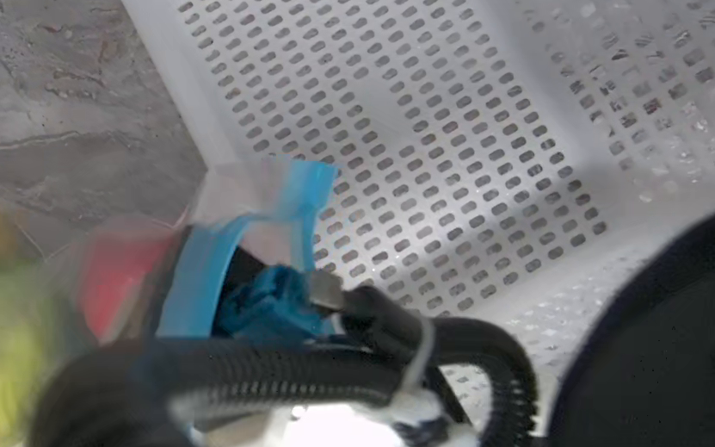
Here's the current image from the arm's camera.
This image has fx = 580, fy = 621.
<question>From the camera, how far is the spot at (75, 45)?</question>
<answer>around 367 millimeters</answer>
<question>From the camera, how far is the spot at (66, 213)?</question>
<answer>around 339 millimeters</answer>
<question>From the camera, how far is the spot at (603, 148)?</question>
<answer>around 424 millimeters</answer>
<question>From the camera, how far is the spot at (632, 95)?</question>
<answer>around 402 millimeters</answer>
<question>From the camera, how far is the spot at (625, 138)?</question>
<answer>around 414 millimeters</answer>
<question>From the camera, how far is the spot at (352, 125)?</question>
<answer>around 399 millimeters</answer>
